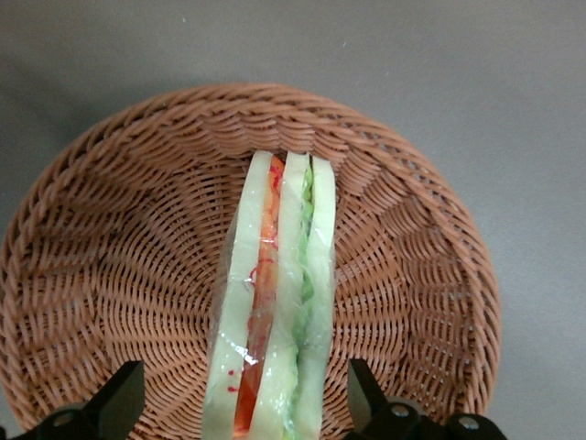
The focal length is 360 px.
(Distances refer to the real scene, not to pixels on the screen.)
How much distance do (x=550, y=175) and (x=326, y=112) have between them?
16.8 cm

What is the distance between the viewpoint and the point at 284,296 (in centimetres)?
15.3

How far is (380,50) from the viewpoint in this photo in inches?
8.95

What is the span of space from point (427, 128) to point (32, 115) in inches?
10.40

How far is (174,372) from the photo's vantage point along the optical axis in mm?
253

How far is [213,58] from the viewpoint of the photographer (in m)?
0.229

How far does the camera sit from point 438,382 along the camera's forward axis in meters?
0.222

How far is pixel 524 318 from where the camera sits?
25.4 cm

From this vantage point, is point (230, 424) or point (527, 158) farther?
point (527, 158)

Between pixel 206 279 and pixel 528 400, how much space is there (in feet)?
0.834

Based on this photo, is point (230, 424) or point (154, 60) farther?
point (154, 60)

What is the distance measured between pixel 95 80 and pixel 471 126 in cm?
25.0

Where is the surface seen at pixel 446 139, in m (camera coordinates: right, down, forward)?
(0.100, -0.056, 0.235)

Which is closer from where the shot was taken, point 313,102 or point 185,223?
point 313,102

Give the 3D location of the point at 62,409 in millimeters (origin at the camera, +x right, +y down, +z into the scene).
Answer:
(-69, 54, 104)

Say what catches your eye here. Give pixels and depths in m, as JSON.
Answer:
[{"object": "basket", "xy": [101, 265], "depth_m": 0.238}, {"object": "sandwich", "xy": [274, 302], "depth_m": 0.151}]

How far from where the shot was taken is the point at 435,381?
8.83 inches

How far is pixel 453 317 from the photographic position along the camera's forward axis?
21.1 cm
